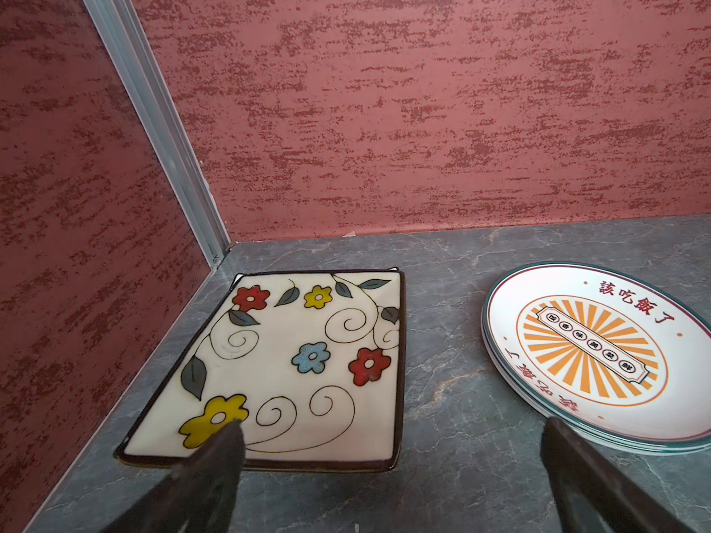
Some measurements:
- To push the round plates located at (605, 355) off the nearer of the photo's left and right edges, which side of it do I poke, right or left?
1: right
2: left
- 2
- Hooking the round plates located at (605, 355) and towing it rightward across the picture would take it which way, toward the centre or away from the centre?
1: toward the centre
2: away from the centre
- 2
